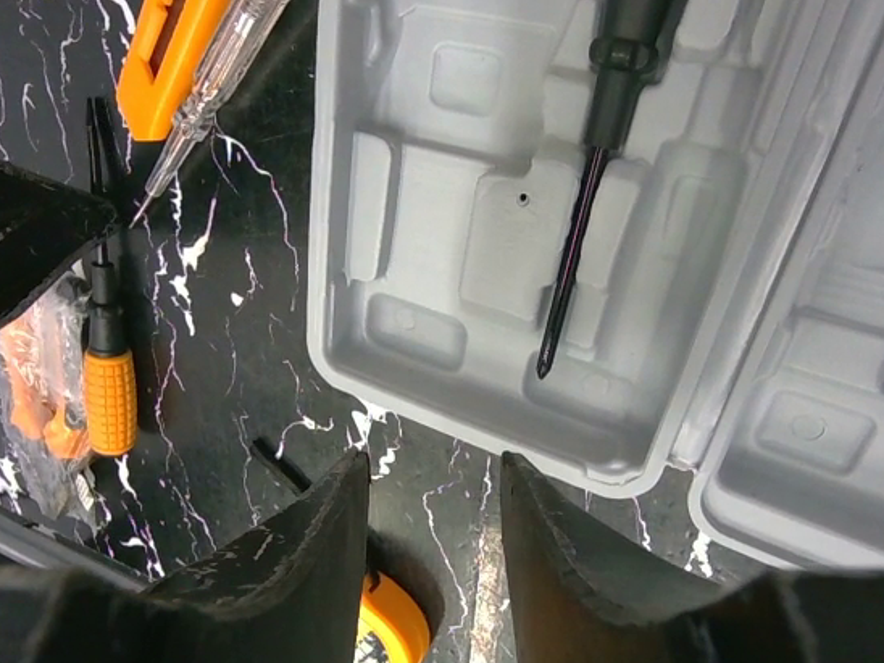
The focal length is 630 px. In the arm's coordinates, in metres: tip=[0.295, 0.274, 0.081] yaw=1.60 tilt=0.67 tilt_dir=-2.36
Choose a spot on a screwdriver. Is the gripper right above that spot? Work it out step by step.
Screwdriver: pixel (625, 57)
Spot straight below the gripper: (529, 385)
Error right in the picture ≈ 0.026 m
Error up in the picture ≈ 0.089 m
Picture right, in the arm's axes = (cos(yaw), sin(yaw)) = (cos(1.60), sin(1.60)) = (-0.029, 1.000)
Picture up, in the arm's axes = (-sin(yaw), cos(yaw)) = (-1.000, -0.029)
Move = error right * picture right + error up * picture up = 0.026 * (-0.029, 1.000) + 0.089 * (-1.000, -0.029) = (-0.090, 0.023) m
Goal = tip + move = (0.295, 0.274) + (-0.090, 0.023) = (0.205, 0.297) m
Distance to move = sqrt((-0.090)^2 + 0.023^2) = 0.093 m
Lined up (within 0.02 m)? 0.093 >= 0.02, so no
